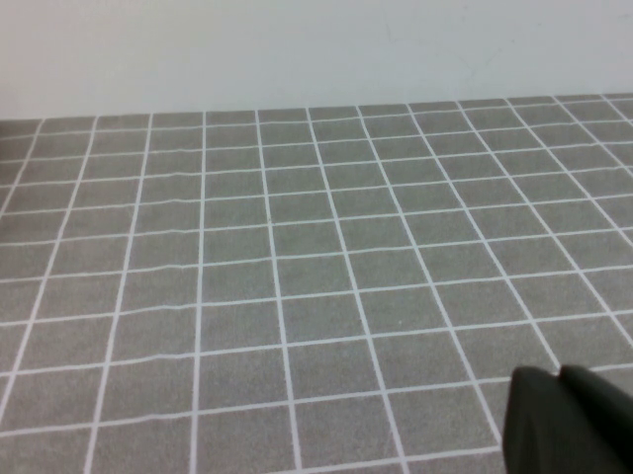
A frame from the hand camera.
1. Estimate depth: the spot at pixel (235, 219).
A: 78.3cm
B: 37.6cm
B: 37.6cm
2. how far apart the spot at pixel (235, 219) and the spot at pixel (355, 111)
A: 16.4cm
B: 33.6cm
A: 16.4cm
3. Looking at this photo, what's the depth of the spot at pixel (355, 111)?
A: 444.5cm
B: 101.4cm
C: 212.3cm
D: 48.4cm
D: 48.4cm
